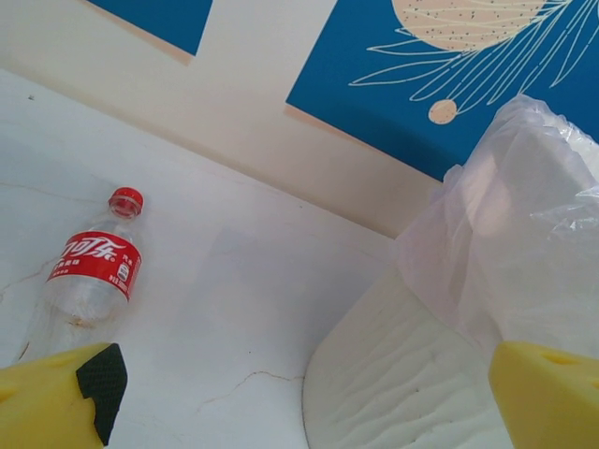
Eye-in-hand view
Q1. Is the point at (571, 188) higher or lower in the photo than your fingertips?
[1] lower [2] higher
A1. [2]

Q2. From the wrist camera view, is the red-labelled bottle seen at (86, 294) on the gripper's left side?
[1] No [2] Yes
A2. [2]

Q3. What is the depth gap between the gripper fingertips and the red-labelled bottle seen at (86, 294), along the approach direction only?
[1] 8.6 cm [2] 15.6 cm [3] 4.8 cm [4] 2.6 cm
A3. [2]

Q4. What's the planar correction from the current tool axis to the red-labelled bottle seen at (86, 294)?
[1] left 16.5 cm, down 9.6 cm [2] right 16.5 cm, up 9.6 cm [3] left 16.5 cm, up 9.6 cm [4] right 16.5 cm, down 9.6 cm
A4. [1]

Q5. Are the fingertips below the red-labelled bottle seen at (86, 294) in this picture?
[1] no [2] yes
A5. [2]

